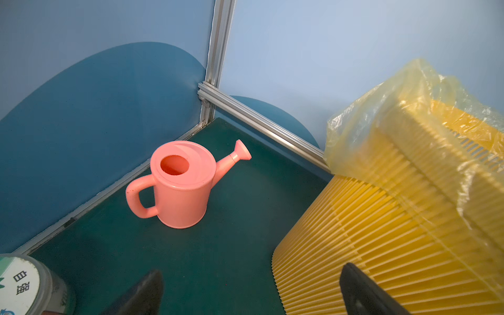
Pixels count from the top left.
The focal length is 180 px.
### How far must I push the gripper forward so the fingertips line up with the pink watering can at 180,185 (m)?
around 0.153 meters

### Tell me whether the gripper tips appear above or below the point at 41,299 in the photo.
above

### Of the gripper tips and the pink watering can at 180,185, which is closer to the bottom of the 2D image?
the gripper tips

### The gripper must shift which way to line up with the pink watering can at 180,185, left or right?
left

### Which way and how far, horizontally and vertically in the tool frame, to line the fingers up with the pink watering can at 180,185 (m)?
0.092 meters left; 0.038 meters down

